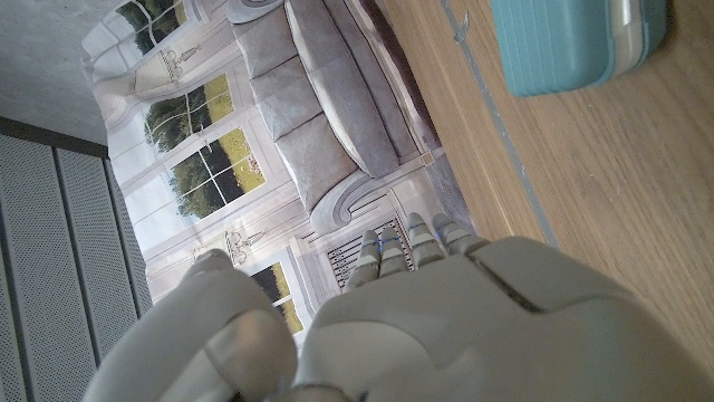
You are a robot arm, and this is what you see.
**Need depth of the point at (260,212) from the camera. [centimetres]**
67.5 centimeters

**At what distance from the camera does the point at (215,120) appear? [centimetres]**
68.0 centimeters

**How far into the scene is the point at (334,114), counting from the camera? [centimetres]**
63.3 centimeters

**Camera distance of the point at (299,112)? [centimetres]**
64.6 centimeters

